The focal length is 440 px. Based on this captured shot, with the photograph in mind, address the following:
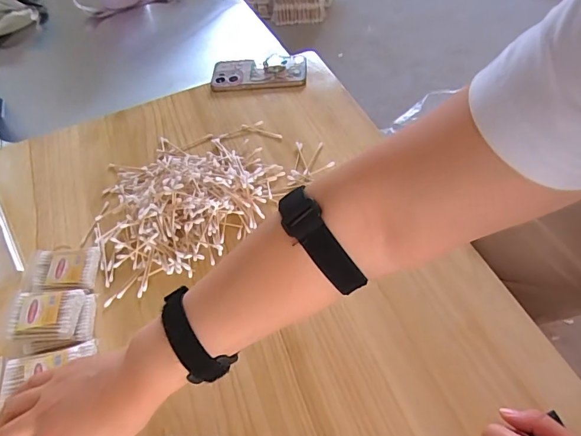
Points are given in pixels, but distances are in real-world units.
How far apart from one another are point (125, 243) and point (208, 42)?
775mm

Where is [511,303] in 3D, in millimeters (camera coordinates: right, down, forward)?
(237, 92, 478)

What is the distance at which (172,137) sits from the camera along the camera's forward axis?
69.1cm

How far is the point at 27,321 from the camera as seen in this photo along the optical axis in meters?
0.479

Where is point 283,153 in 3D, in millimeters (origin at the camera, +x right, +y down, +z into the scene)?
(-11, -93, 643)

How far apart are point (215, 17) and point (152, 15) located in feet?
0.532

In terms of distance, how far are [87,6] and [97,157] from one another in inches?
22.81

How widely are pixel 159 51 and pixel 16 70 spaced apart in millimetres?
364

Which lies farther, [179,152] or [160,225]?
[179,152]

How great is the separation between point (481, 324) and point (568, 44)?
13.67 inches

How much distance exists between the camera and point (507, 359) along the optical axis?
456mm

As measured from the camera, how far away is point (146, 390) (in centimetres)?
33.4

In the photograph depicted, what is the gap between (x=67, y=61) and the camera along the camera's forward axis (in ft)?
3.841

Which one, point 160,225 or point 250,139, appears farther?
point 250,139

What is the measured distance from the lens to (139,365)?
0.335m

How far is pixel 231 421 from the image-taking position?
0.433m

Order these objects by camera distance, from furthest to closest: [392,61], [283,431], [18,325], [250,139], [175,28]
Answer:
1. [392,61]
2. [175,28]
3. [250,139]
4. [18,325]
5. [283,431]

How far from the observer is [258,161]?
628 mm

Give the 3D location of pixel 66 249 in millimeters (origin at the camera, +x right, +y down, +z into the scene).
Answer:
(-287, 40, 569)

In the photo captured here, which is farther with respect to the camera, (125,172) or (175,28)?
(175,28)

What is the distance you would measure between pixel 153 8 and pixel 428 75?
2.808 feet

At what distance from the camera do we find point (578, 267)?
0.491 m

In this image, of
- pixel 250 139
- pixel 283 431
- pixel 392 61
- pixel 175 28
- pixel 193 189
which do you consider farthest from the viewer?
pixel 392 61
